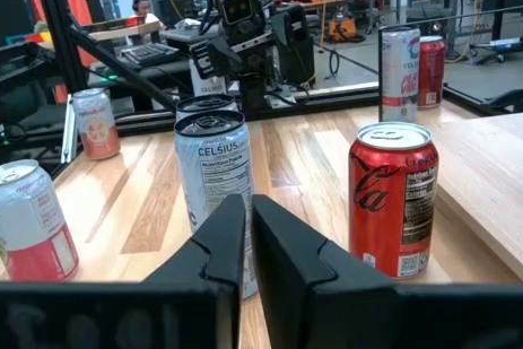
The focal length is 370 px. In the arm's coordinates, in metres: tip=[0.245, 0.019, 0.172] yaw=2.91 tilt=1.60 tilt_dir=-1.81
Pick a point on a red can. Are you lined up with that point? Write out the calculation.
Red can: at (393, 151)
Spot straight below the gripper: below the picture
Gap right in the picture ≈ 0.115 m
Gap up in the picture ≈ 0.156 m
Picture right, in the arm's axes = (cos(yaw), sin(yaw)) = (cos(2.91), sin(2.91)) = (-0.973, 0.230)
Picture up, in the arm's axes = (-sin(yaw), cos(yaw)) = (-0.230, -0.973)
Move = gap right · picture right + gap up · picture up = 0.115 · (-0.973, 0.230) + 0.156 · (-0.230, -0.973) = (-0.148, -0.125) m
New position = tip + move = (0.245, 0.019) + (-0.148, -0.125) = (0.097, -0.106) m
Length of the move = √((-0.148)² + (-0.125)²) = 0.194 m
Lined up (within 0.02 m)? 0.194 ≥ 0.02, so no
